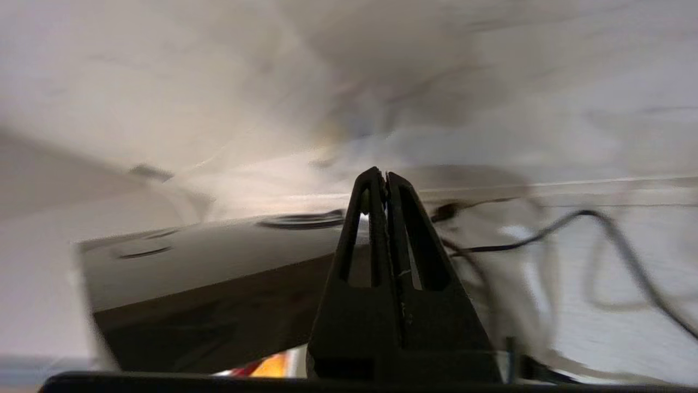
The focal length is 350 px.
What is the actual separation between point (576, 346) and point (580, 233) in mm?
124

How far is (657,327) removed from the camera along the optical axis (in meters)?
0.343

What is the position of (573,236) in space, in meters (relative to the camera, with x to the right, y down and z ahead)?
(0.249, 0.045, 0.389)

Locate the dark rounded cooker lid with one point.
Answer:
(218, 262)

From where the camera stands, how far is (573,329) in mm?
384

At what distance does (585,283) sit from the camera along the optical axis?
383mm

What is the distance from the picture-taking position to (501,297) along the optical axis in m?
0.428

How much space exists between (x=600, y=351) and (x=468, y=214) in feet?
0.673

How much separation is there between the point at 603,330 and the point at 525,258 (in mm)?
103

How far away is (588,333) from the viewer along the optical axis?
0.376m

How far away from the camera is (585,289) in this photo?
38.3cm

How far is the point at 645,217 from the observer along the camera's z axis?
0.357 metres

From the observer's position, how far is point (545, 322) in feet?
1.313

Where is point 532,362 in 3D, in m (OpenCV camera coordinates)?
(0.211, 0.193, 0.404)

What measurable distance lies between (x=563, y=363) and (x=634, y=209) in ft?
0.601
